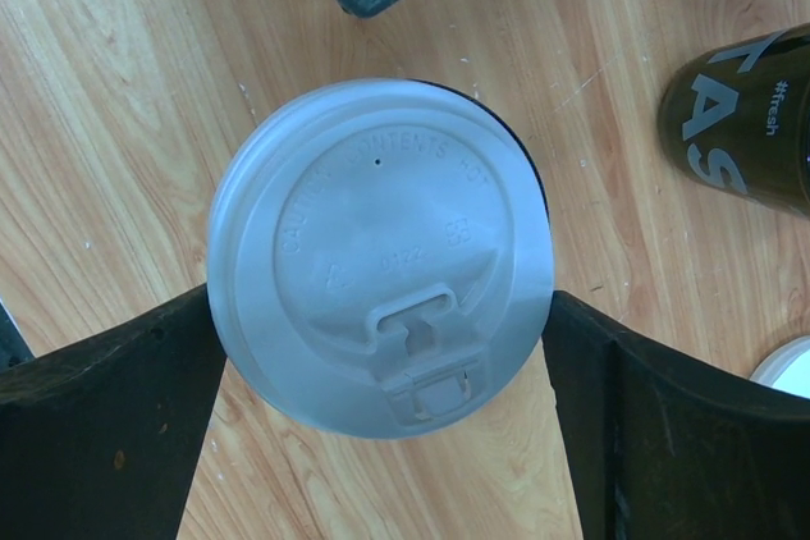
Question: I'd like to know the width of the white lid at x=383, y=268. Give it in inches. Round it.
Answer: 3 in.

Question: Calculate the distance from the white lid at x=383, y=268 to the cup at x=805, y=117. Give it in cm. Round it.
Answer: 15 cm.

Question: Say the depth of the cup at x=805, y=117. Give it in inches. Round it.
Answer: 7 in.

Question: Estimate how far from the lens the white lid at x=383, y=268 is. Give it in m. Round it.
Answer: 0.13 m.

